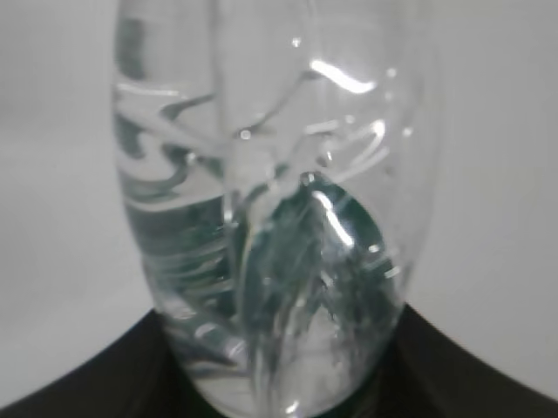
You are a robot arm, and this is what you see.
Measured from the camera, the point at (11, 359) is 22.4 cm away.
From the lens, the point at (10, 138) is about 21.9 cm away.
Along the camera's viewing axis, the point at (96, 322) is 28.7 cm out.
